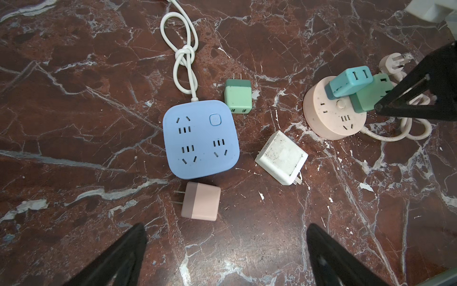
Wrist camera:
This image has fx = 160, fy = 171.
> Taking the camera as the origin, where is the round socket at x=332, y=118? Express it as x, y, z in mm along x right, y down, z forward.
(170, -36, 261)
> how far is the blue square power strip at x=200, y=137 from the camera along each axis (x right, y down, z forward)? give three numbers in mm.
(-37, -6, 219)
